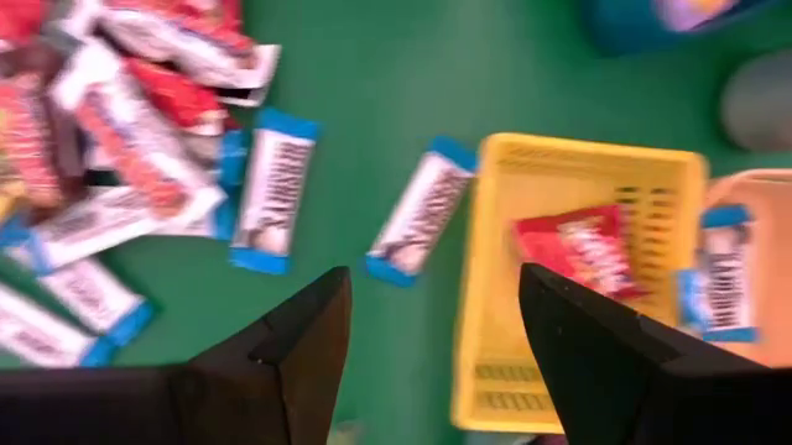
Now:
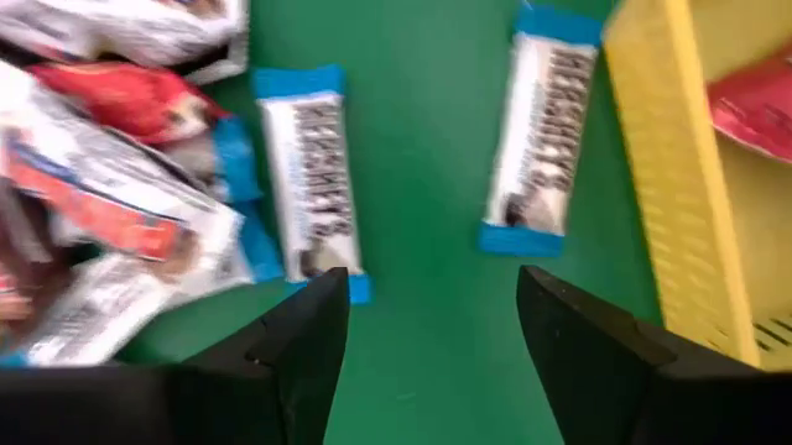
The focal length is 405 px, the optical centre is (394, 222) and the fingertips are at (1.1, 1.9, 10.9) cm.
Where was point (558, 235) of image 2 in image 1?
[408, 275]
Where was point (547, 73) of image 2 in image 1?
[438, 180]
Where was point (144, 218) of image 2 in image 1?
[161, 176]
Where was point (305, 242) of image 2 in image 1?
[255, 225]
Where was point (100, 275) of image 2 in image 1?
[112, 198]
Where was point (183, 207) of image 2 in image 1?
[189, 178]
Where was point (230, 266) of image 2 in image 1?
[203, 223]
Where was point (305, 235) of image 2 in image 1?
[257, 220]
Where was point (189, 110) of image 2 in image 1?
[213, 118]
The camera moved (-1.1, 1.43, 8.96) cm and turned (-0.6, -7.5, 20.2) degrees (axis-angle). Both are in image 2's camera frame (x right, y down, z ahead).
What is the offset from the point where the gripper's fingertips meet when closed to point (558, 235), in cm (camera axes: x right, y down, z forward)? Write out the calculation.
Match in image 1: (408, 275)
Lens distortion: small
Without the rotation = (408, 275) rotated by (0.6, 7.5, -20.2) degrees = (478, 254)
Shift in x = 478 - 558 = -80 px
Pixels from centre = 478 - 394 = 84 px
Depth = (focal length * move right - pixels from centre * move ahead) / shift = (405 * (-1.1) - 84 * 8.96) / (-80) = (-445.5 - 752.64) / (-80) = -1198.14 / (-80) = 15.0 cm
Right of the camera = (x - centre x) * depth / focal length = (558 - 394) * 15.0 / 405 = 6.1 cm
Down from the camera = (y - centre y) * depth / focal length = (235 - 222) * 15.0 / 405 = 0.5 cm
From the fingertips = (right, down, depth) - fingertips = (6.1, 0.5, 15.0) - (1.1, 1.9, 10.9) = (5.0, -1.4, 4.1) cm
Between the fingers? no
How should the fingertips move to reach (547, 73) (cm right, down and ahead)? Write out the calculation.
Match in image 1: (438, 180)
Lens distortion: small
Without the rotation = (438, 180) rotated by (0.6, 7.5, -20.2) degrees = (473, 153)
Shift in y = 153 - 73 = 80 px
Pixels from centre = 153 - 222 = -69 px
Depth = (focal length * move down - pixels from centre * move ahead) / shift = (405 * 1.43 - (-69) * 8.96) / 80 = (579.15 - (-618.24)) / 80 = 1197.39 / 80 = 15.0 cm
Right of the camera = (x - centre x) * depth / focal length = (547 - 394) * 15.0 / 405 = 5.7 cm
Down from the camera = (y - centre y) * depth / focal length = (73 - 222) * 15.0 / 405 = -5.5 cm
From the fingertips = (right, down, depth) - fingertips = (5.7, -5.5, 15.0) - (1.1, 1.9, 10.9) = (4.6, -7.4, 4.1) cm
Between the fingers? no
